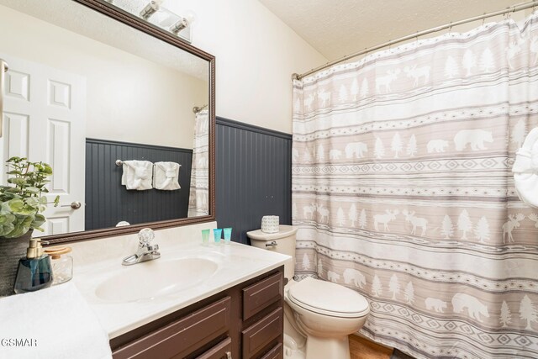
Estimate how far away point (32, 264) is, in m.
0.676
